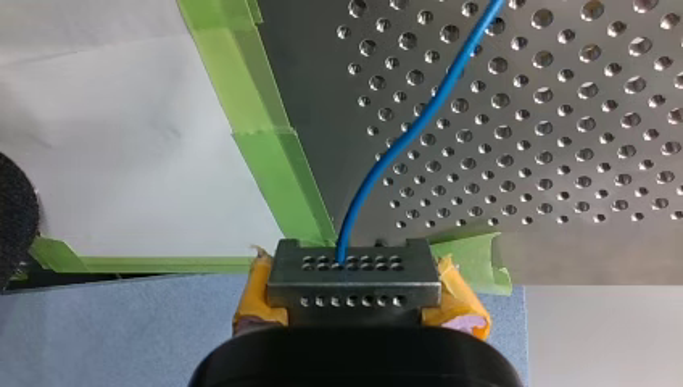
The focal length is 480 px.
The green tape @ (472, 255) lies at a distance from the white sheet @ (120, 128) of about 25.5 centimetres.
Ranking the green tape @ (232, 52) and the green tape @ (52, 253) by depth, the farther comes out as the green tape @ (52, 253).
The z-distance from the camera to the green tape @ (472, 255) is 32.9 centimetres.
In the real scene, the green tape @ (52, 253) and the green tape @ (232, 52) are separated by 34.4 centimetres, point to point.
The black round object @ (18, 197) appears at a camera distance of 41.2 centimetres.
